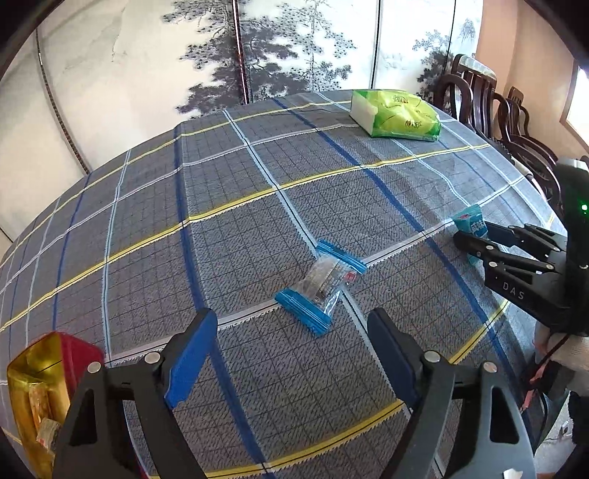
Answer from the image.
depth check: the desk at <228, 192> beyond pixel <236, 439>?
Yes

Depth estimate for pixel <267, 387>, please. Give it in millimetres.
129 mm

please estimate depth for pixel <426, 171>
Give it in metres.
0.248 m

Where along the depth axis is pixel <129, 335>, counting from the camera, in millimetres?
145 mm

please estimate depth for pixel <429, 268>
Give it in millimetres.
174 mm

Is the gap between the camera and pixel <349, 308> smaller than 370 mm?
Yes

